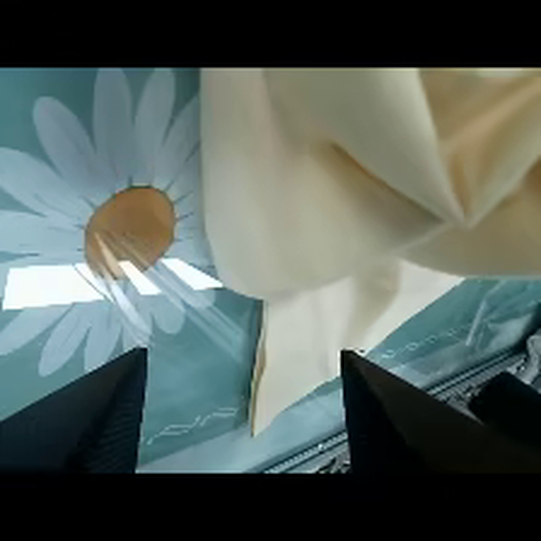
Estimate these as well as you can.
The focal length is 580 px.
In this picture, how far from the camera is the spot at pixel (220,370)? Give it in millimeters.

That's 298 millimeters.

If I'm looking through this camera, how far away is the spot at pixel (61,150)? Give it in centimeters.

I'd say 18.0 centimeters.

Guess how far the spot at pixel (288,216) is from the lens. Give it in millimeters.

269 millimeters.

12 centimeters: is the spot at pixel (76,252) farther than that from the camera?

Yes

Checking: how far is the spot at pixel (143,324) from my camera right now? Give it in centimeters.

About 24.0 centimeters.

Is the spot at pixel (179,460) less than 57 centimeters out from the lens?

Yes

